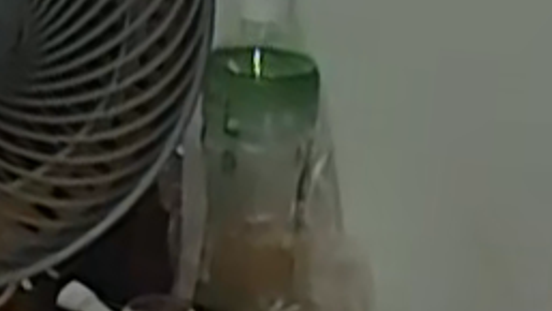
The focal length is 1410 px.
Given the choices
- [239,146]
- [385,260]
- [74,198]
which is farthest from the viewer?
[385,260]

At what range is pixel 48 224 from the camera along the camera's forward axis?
59.2 centimetres

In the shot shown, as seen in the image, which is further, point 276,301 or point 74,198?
point 276,301

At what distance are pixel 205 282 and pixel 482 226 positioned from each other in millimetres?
166

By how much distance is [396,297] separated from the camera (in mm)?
891

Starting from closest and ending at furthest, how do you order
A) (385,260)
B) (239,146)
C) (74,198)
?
(74,198)
(239,146)
(385,260)

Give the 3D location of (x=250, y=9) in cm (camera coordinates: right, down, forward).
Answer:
(-1.3, -7.5, 73.3)

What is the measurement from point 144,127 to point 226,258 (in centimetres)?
17.4

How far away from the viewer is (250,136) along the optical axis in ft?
2.448

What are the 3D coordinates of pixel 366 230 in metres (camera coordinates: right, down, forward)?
(0.055, 0.046, 0.863)

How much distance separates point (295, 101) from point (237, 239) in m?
0.082

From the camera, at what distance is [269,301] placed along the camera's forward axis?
2.585ft

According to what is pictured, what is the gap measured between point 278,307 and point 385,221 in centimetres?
10.0

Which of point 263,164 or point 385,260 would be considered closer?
point 263,164

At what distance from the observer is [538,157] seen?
0.746 meters

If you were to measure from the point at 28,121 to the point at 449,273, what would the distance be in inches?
14.37

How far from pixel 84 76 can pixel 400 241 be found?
0.327 metres

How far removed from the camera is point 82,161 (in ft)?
1.953

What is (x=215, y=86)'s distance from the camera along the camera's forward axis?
0.748 meters

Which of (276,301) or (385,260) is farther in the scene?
(385,260)

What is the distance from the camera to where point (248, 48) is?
763mm

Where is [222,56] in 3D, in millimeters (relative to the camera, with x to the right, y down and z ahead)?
(-29, -54, 771)

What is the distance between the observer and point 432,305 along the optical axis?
88.6 centimetres
